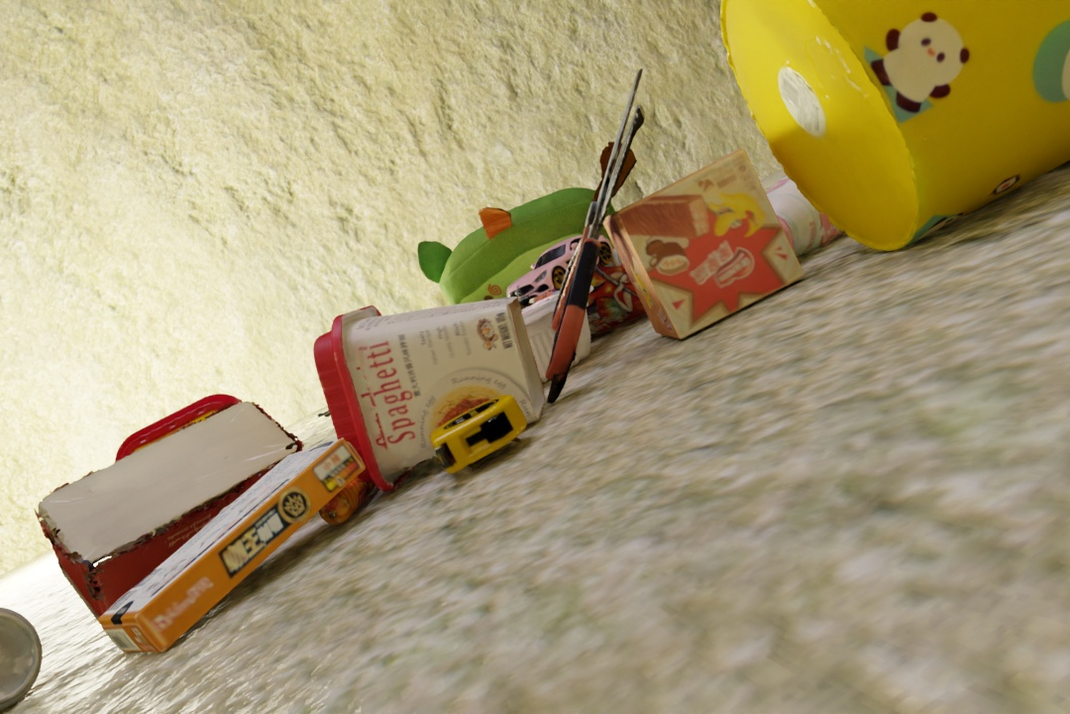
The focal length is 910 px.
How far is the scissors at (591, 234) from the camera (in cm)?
60.8
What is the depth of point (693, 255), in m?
0.58
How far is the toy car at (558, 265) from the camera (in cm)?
77.1
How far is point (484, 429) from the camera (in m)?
0.51
